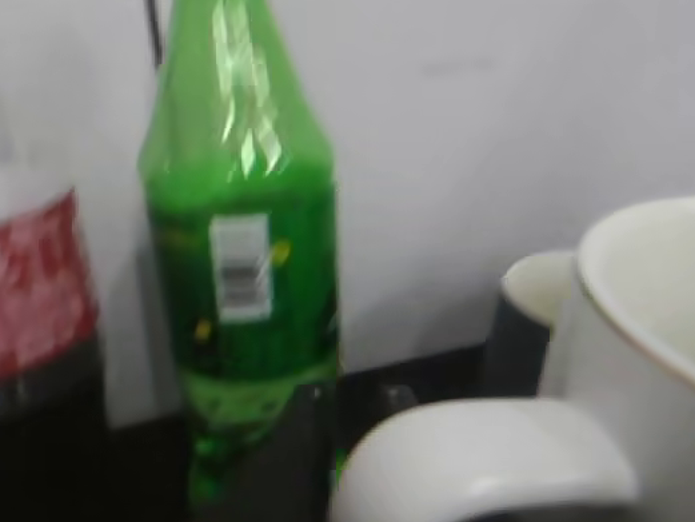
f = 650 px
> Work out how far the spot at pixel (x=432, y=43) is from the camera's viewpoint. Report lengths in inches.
12.2 in.
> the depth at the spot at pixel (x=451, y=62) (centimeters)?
31.8 cm.
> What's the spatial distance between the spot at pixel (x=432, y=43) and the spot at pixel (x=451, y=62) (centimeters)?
1.4 cm.
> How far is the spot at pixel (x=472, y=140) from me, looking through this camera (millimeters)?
344 mm.
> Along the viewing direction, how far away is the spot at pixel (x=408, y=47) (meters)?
0.306 m.
